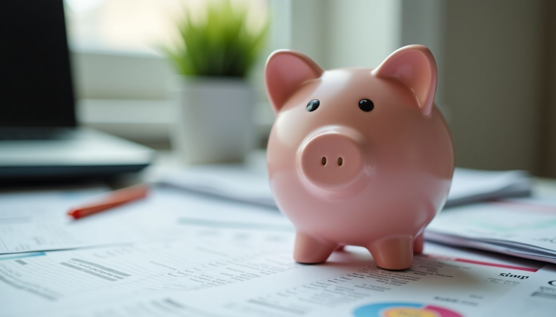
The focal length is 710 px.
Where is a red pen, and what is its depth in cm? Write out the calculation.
Pixel: (111, 201)
Opposite edges: (69, 215), (148, 188)
Size in pixels = sqrt((148 - 69)**2 + (215 - 188)**2) = 83 px
Actual size ~ 6.5 cm
Depth = focal length * actual size / size in pixels = 710 * 6.5 / 83 = 55.6 cm
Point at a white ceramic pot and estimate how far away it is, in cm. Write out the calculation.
Pixel: (212, 119)
Opposite edges: (210, 162), (214, 77)
Size in pixels = sqrt((214 - 210)**2 + (162 - 77)**2) = 85 px
Actual size ~ 9.0 cm
Depth = focal length * actual size / size in pixels = 710 * 9.0 / 85 = 75.2 cm
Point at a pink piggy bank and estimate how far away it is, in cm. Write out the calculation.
Pixel: (358, 153)
Opposite edges: (341, 68), (379, 266)
Size in pixels = sqrt((379 - 341)**2 + (266 - 68)**2) = 202 px
Actual size ~ 11.0 cm
Depth = focal length * actual size / size in pixels = 710 * 11.0 / 202 = 38.7 cm
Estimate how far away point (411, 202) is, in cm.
38.0
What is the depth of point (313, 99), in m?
0.392
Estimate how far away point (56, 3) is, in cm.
67.1
